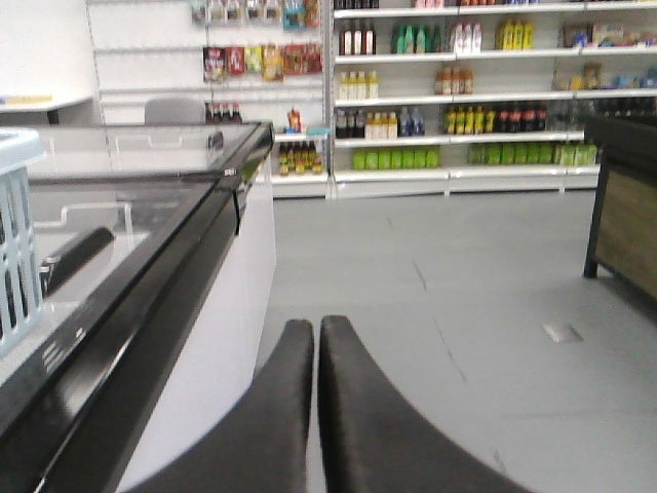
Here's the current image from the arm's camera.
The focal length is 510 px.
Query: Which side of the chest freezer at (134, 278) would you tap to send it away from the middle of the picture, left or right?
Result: Right
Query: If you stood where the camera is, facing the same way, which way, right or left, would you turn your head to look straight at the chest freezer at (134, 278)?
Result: Left
